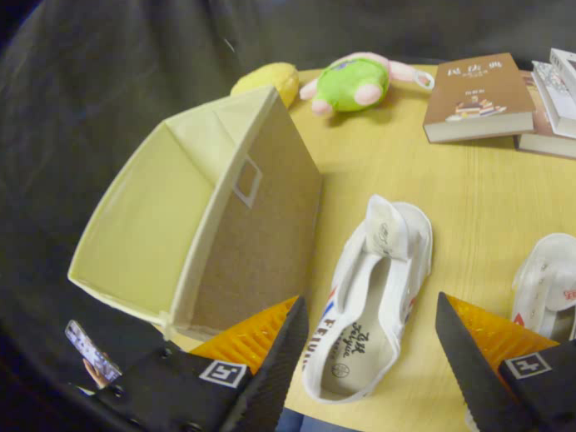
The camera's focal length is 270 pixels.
From where the picture was taken, the point at (452, 199) is about 28.5cm away.
A string stretched from the point at (389, 73) to the point at (307, 225) would measure 34.9cm.
The point at (360, 255) lies at roughly 23.0cm from the camera.
